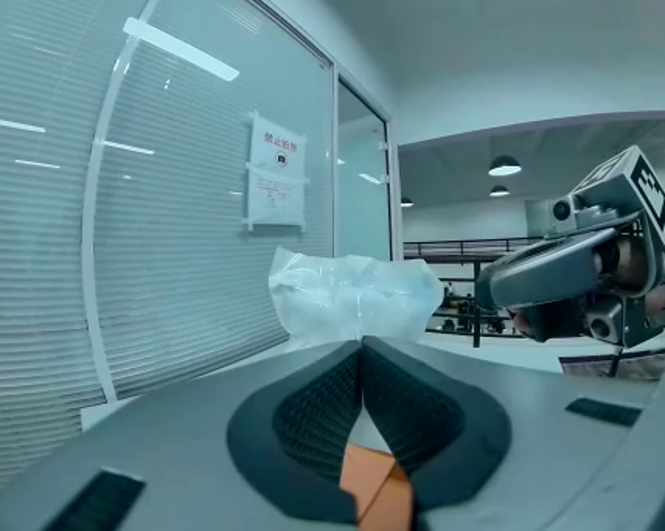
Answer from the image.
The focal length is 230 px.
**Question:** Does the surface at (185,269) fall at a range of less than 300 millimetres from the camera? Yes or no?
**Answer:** no

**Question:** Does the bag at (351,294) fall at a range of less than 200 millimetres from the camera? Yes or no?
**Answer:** yes

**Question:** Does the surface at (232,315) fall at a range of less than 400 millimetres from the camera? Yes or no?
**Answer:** no

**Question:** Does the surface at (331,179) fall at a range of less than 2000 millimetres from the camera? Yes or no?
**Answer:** yes

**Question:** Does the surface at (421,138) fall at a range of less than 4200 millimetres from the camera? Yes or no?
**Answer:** yes

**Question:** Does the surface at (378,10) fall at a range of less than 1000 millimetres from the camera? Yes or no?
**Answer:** no

